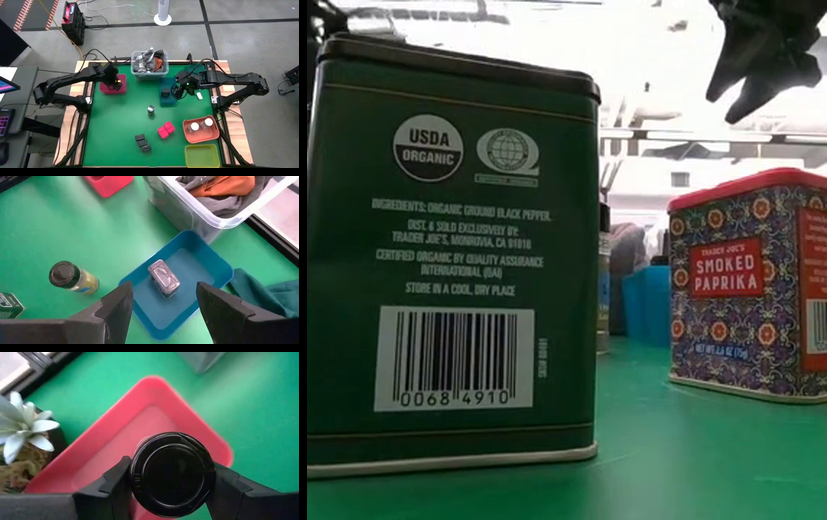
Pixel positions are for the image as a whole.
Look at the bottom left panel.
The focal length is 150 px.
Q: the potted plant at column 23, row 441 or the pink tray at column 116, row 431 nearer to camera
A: the potted plant
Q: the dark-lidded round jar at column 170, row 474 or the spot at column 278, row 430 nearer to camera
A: the dark-lidded round jar at column 170, row 474
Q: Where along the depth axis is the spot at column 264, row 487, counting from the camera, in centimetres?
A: 6.3 centimetres
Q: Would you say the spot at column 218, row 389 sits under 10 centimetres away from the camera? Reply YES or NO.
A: NO
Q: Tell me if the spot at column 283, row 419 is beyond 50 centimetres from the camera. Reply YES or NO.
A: NO
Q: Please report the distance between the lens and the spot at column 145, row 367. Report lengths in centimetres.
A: 22.9 centimetres
